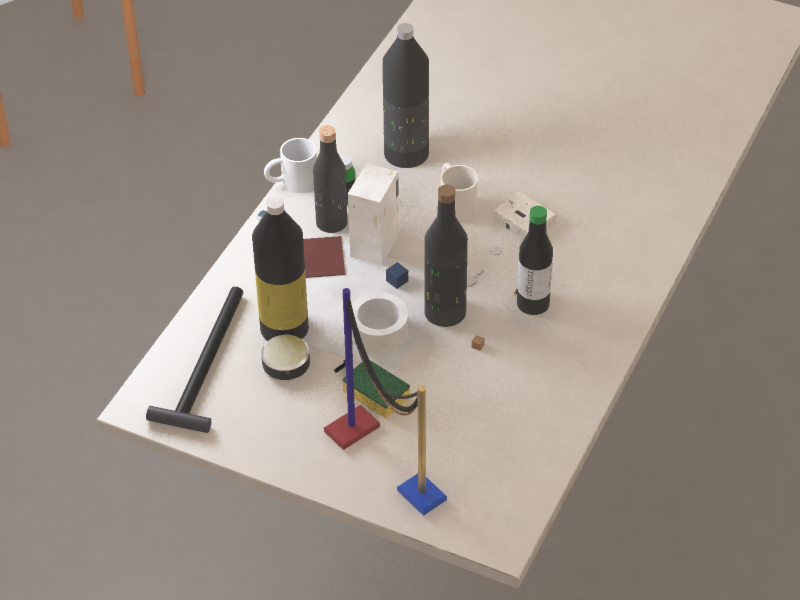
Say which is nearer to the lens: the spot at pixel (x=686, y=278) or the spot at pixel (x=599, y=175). spot at pixel (x=599, y=175)
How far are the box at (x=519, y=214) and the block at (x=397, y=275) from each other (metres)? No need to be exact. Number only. 0.3
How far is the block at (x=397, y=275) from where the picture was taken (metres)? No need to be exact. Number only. 3.6
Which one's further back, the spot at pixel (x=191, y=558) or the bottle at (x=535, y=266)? spot at pixel (x=191, y=558)
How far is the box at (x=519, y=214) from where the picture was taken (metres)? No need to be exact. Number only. 3.7
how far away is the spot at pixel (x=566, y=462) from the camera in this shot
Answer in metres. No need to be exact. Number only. 3.4
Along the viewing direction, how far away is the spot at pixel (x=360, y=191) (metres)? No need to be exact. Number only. 3.6
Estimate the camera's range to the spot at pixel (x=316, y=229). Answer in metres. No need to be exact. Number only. 3.8
